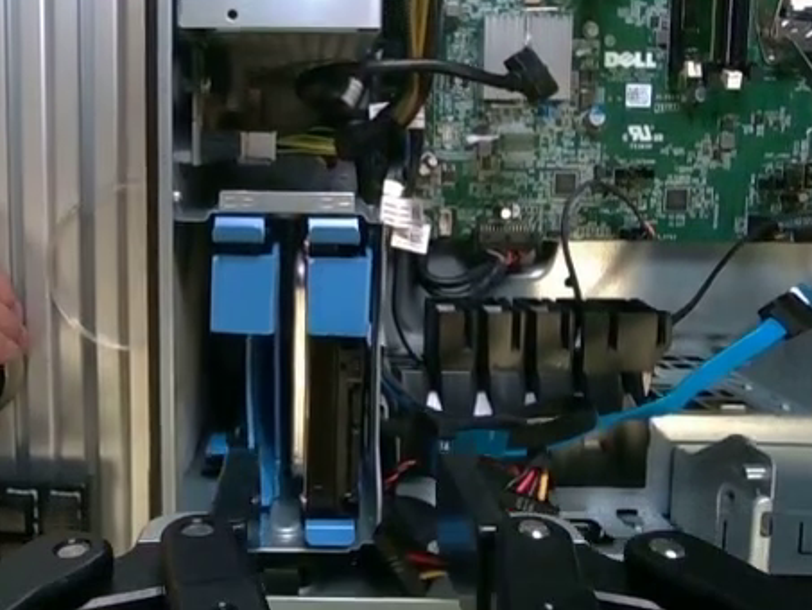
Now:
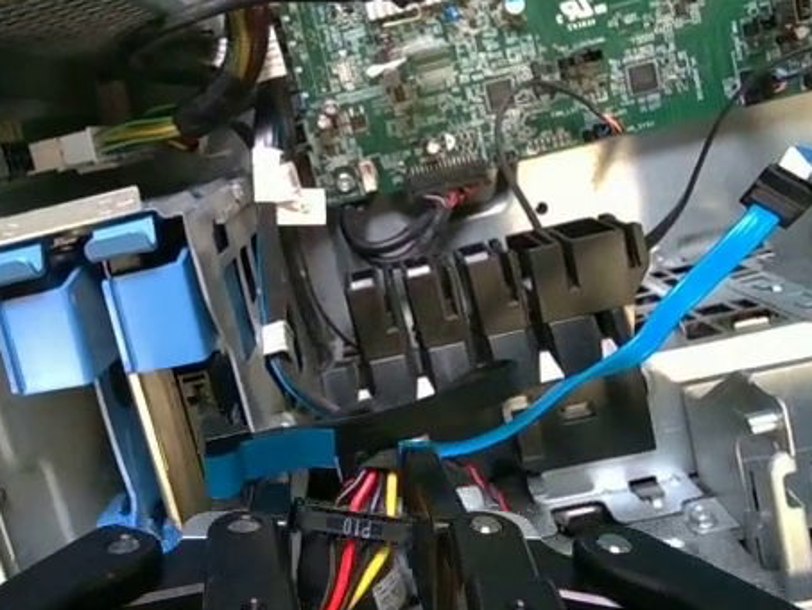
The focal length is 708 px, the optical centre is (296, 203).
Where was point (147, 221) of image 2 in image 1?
[354, 221]
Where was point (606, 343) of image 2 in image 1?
[626, 398]
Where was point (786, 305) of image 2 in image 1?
[757, 401]
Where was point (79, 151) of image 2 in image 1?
[261, 147]
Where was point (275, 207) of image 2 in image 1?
[392, 230]
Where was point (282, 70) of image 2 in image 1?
[422, 123]
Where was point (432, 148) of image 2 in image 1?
[505, 213]
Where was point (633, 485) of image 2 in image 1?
[619, 513]
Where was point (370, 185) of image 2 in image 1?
[444, 230]
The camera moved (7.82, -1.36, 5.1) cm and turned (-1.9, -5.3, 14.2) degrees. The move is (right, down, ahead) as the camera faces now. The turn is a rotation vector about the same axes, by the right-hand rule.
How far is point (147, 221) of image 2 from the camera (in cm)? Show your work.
In image 1: (354, 221)
Lens distortion: small
Corrected for the turn = (354, 221) rotated by (1.9, 5.3, -14.2) degrees = (420, 175)
Shift in x = 420 - 147 = 273 px
Pixels from centre = 420 - 296 = 124 px
Depth = (focal length * move right - pixels from centre * move ahead) / shift = (708 * 7.82 - 124 * 5.1) / 273 = (5536.56 - 632.4) / 273 = 4904.16 / 273 = 18.0 cm
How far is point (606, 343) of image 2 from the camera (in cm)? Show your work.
In image 1: (626, 398)
Lens distortion: small
Corrected for the turn = (626, 398) rotated by (1.9, 5.3, -14.2) degrees = (744, 284)
Shift in x = 744 - 606 = 138 px
Pixels from centre = 744 - 296 = 448 px
Depth = (focal length * move right - pixels from centre * move ahead) / shift = (708 * 7.82 - 448 * 5.1) / 138 = (5536.56 - 2284.8) / 138 = 3251.76 / 138 = 23.6 cm
